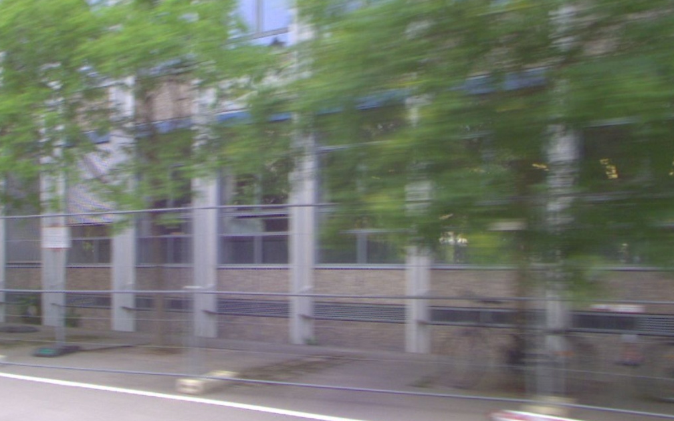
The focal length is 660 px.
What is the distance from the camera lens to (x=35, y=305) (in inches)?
735

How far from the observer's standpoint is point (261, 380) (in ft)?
22.0

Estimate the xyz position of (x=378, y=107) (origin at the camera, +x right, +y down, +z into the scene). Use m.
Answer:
(0.37, -0.92, 6.40)

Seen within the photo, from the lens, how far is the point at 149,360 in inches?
353

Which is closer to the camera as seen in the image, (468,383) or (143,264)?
(468,383)

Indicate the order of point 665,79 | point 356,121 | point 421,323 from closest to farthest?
point 665,79, point 356,121, point 421,323

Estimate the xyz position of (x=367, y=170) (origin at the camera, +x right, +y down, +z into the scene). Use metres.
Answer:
(0.29, -0.39, 6.89)

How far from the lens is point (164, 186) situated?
882 cm

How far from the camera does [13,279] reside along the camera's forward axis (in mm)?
19421

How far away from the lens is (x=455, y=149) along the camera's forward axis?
5.59 meters

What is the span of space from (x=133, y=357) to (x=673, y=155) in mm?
7146

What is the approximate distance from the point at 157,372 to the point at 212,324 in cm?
930

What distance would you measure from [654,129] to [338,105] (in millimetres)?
2465

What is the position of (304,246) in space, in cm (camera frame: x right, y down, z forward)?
(-78, 81, 1529)

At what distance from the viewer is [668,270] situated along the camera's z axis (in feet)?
18.9

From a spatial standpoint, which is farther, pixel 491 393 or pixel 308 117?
pixel 491 393

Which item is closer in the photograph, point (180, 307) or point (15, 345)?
point (15, 345)

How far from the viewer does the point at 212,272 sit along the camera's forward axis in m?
16.4

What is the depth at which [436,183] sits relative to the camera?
549 cm

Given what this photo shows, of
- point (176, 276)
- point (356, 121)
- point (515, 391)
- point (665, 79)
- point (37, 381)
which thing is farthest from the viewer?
point (176, 276)

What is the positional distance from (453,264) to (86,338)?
25.0 ft

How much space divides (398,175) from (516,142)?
38.0 inches

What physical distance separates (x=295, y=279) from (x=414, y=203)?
9.71 meters
